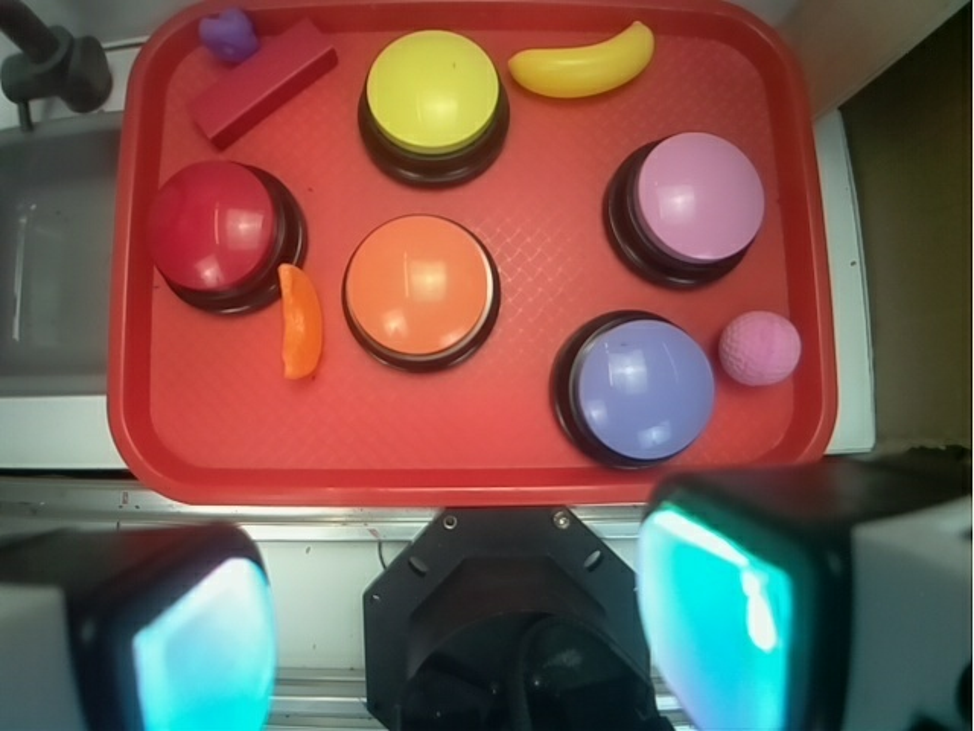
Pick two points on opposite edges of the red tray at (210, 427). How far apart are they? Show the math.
Real size ≈ 40.8 cm
Edge pixels: (114, 252), (825, 252)
Size in the image = 825 − 114 = 711 px
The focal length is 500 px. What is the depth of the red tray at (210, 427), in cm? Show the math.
Depth = focal length × real size / size in the image = 500 × 40.8 / 711 = 28.7 cm
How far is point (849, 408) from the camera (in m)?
0.293
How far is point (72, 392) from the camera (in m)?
0.286
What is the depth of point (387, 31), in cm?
29.7
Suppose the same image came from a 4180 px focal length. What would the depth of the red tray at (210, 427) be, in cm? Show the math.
Depth = focal length × real size / size in the image = 4180 × 40.8 / 711 = 239.9 cm
